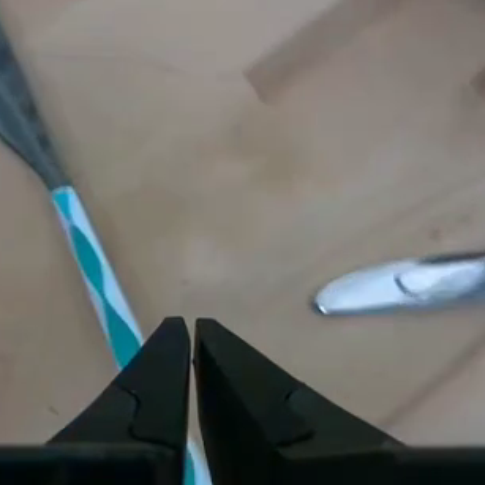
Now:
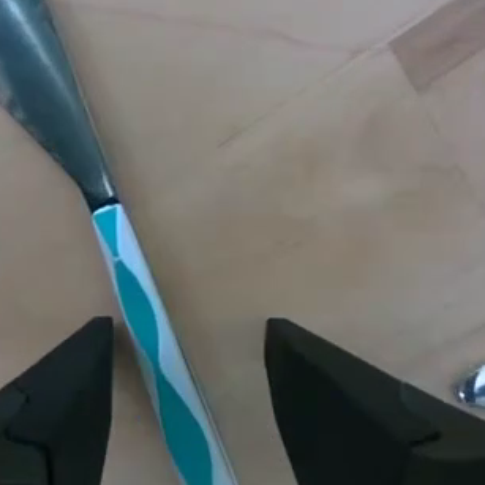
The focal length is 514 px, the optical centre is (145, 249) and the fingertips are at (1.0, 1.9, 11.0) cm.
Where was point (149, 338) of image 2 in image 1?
[96, 278]
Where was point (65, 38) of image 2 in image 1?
[26, 75]
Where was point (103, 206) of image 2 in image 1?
[58, 187]
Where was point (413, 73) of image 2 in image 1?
[261, 91]
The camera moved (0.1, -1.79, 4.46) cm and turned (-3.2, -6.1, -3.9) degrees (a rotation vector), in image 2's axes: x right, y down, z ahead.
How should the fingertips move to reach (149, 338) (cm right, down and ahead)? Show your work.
Match in image 1: (96, 278)
Lens distortion: small
Without the rotation = (96, 278) rotated by (3.2, 6.1, 3.9) degrees = (150, 248)
Parallax in y = 248 - 338 = -90 px
Pixels from centre = 248 - 249 = -1 px
Depth = (focal length * move down - pixels from centre * move ahead) / parallax = (514 * (-1.79) - (-1) * 4.46) / (-90) = (-920.06 - (-4.46)) / (-90) = -915.6 / (-90) = 10.2 cm
Right of the camera = (x - centre x) * depth / focal length = (149 - 145) * 10.2 / 514 = 0.1 cm
Down from the camera = (y - centre y) * depth / focal length = (338 - 249) * 10.2 / 514 = 1.8 cm
Offset = (right, down, depth) - fingertips = (0.1, 1.8, 10.2) - (1.0, 1.9, 11.0) = (-0.9, -0.1, -0.8) cm
Between the fingers? yes
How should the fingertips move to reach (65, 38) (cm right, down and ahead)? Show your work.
Match in image 1: (26, 75)
Lens distortion: small
Without the rotation = (26, 75) rotated by (3.2, 6.1, 3.9) degrees = (94, 40)
Parallax in x = 94 - 65 = 29 px
Pixels from centre = 94 - 145 = -51 px
Depth = (focal length * move right - pixels from centre * move ahead) / parallax = (514 * 0.1 - (-51) * 4.46) / 29 = (51.4 - (-227.46)) / 29 = 278.86 / 29 = 9.6 cm
Right of the camera = (x - centre x) * depth / focal length = (65 - 145) * 9.6 / 514 = -1.5 cm
Down from the camera = (y - centre y) * depth / focal length = (38 - 249) * 9.6 / 514 = -3.9 cm
Offset = (right, down, depth) - fingertips = (-1.5, -3.9, 9.6) - (1.0, 1.9, 11.0) = (-2.5, -5.8, -1.4) cm
Between the fingers? no
